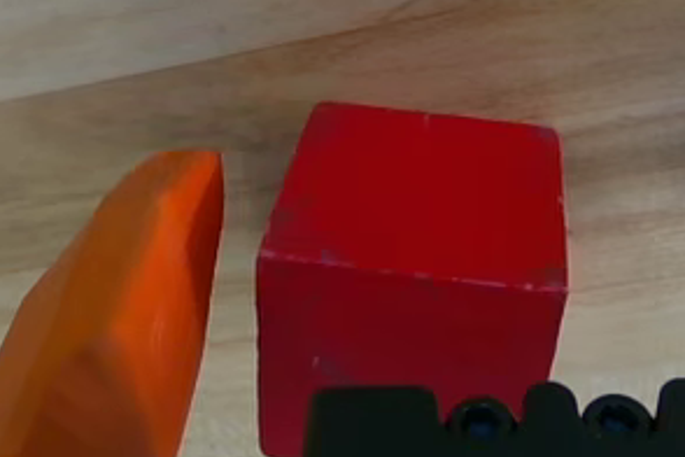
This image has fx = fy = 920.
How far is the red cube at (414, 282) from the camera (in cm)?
11.3
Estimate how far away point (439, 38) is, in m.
0.143
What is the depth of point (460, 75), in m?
0.146
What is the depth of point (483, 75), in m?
0.145
